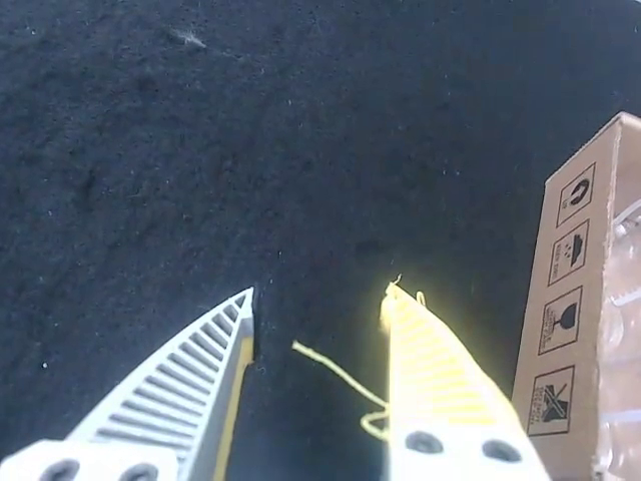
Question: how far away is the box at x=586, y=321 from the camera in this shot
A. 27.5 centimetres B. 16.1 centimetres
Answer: B.

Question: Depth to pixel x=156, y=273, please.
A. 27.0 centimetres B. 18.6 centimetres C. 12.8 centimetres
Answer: B.

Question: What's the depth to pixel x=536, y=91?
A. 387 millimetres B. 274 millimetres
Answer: B.

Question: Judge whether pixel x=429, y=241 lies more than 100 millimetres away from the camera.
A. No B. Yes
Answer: B.

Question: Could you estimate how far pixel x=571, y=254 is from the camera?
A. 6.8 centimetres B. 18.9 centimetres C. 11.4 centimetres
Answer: B.

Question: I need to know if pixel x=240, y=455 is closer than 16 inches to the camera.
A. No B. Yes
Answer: B.

